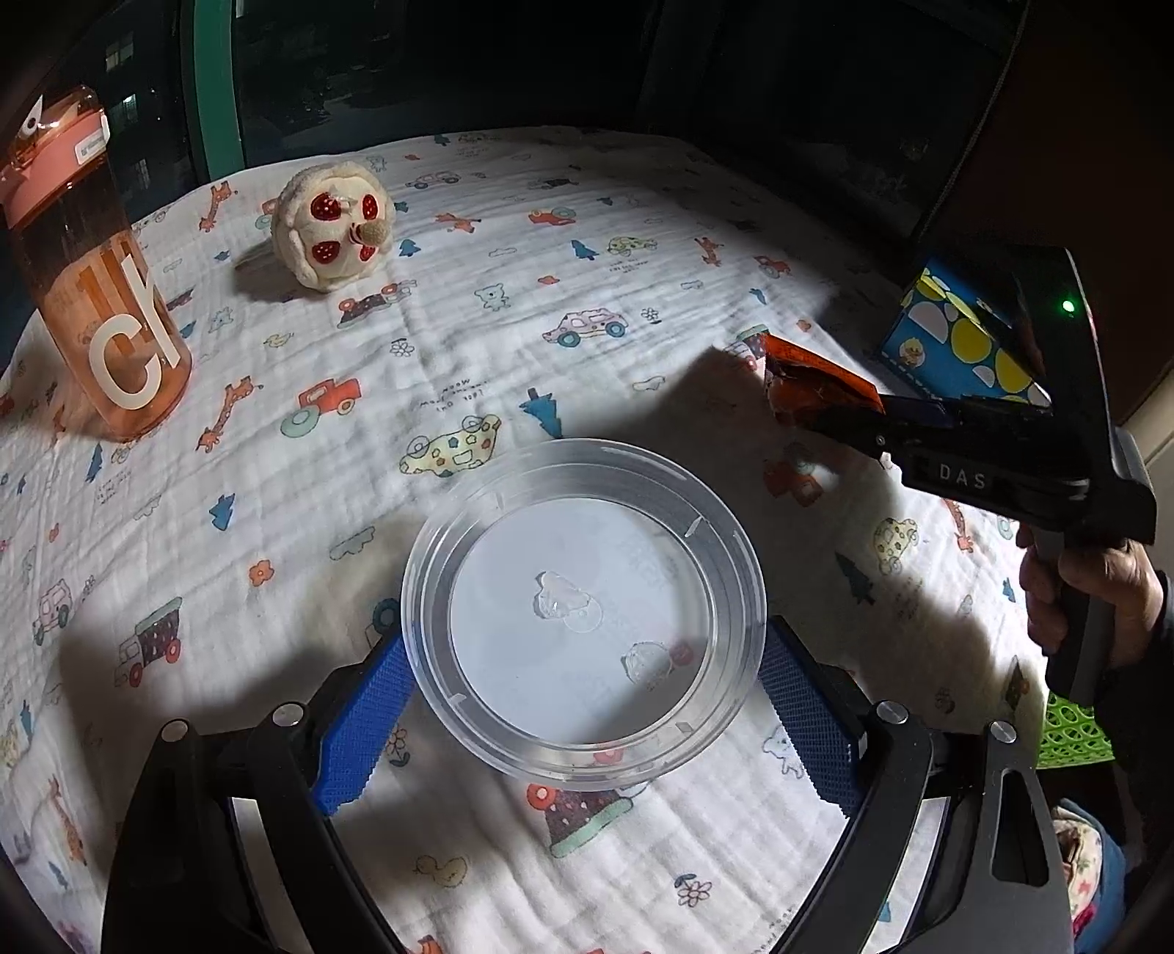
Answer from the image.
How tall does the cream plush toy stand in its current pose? 79 mm
